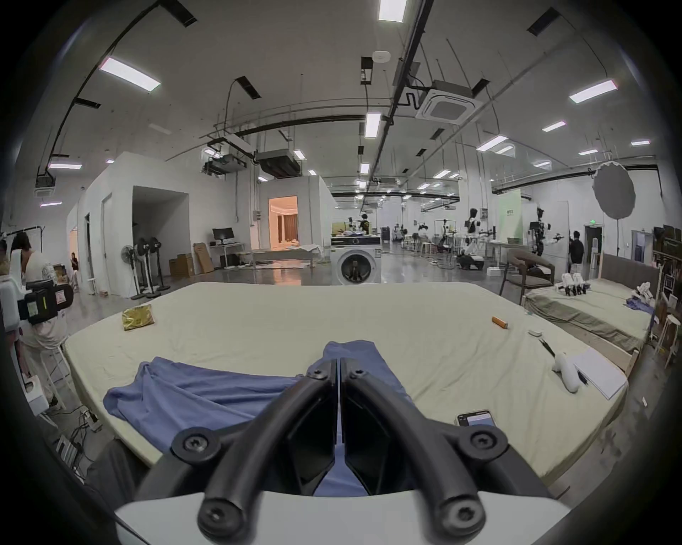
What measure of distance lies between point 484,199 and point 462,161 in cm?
163.3

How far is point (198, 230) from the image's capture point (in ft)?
16.297

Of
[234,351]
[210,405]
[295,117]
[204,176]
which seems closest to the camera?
[210,405]

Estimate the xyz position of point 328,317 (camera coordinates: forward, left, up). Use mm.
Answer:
(771, 49, -171)

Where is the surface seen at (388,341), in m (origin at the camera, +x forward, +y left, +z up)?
(0.573, -0.142, -0.207)

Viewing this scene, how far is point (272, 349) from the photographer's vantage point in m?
0.538

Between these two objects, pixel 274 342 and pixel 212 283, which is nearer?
pixel 274 342

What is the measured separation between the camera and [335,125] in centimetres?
660.7

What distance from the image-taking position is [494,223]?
5.925m

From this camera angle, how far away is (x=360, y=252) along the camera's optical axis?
2335 millimetres

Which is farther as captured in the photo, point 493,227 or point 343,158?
point 343,158

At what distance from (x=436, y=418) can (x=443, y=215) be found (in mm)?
9002

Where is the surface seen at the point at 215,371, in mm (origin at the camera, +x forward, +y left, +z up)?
(404, 317, -247)

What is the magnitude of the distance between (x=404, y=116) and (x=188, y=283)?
850.6 cm

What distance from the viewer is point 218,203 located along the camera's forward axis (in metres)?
5.760

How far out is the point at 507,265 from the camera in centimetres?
187.2

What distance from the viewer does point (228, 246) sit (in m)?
5.691

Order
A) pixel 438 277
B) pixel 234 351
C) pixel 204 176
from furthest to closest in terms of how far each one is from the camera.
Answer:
pixel 204 176, pixel 438 277, pixel 234 351

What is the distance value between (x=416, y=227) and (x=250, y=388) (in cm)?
858.1

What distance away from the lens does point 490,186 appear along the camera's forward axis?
5732mm

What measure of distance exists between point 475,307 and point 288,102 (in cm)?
731.9

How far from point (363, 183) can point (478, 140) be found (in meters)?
5.282

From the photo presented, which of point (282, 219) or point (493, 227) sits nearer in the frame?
point (493, 227)
